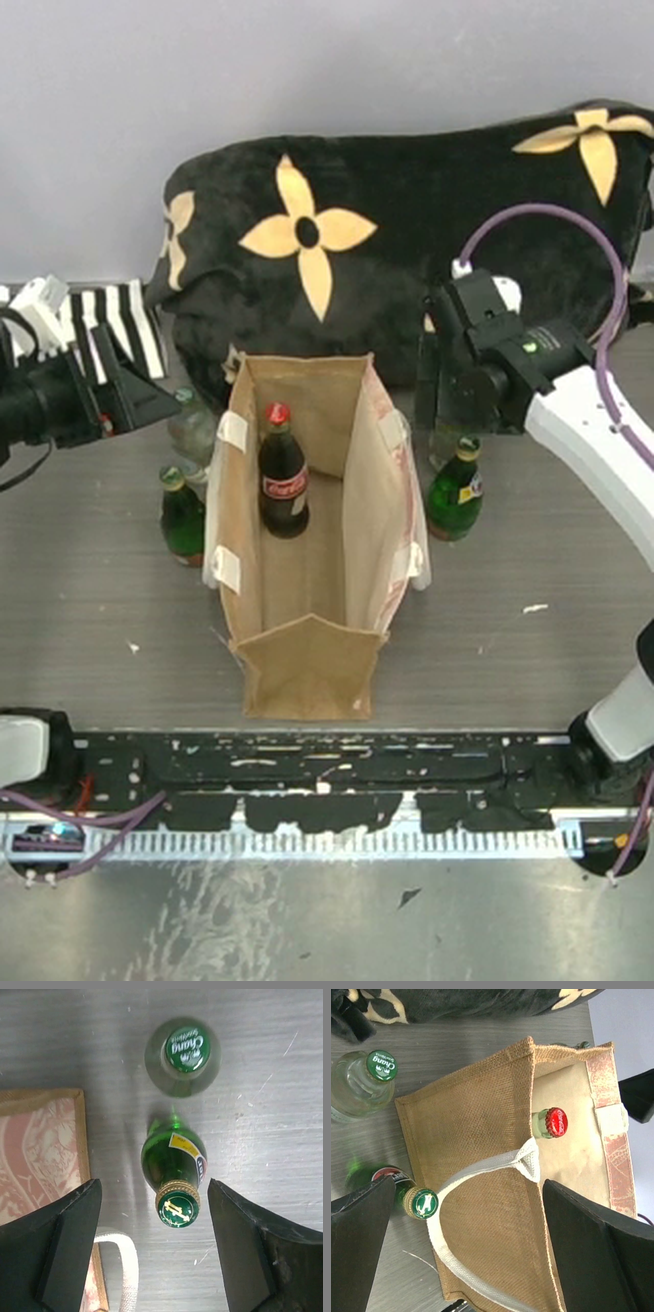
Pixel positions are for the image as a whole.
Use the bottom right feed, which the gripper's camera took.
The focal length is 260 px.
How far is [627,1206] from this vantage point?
36.2 centimetres

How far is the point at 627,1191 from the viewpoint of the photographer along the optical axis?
35.9 cm

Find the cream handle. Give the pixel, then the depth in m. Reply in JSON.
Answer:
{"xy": [478, 1172], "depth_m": 0.237}

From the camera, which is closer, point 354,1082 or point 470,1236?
point 354,1082

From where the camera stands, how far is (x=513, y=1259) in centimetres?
31.0

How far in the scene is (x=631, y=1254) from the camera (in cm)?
7.1

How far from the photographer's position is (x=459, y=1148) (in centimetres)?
31.4

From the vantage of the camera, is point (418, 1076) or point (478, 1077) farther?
point (418, 1076)

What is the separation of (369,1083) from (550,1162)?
0.906 feet

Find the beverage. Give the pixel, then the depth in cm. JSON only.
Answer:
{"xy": [550, 1122], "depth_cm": 24.1}

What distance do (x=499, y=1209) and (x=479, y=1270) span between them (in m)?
0.112

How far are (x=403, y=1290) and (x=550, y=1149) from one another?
12.06 inches

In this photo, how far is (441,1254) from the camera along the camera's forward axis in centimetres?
30.7

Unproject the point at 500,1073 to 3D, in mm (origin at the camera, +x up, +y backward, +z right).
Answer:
(70, -240, 7)

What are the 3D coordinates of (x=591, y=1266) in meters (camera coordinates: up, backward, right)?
(-0.040, -0.092, 0.034)

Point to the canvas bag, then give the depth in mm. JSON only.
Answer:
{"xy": [478, 1117], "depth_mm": 281}

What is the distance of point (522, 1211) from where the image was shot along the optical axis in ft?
0.876

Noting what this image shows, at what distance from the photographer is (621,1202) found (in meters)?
0.365

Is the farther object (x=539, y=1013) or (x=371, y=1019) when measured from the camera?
(x=539, y=1013)

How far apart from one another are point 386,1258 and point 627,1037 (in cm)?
81.8
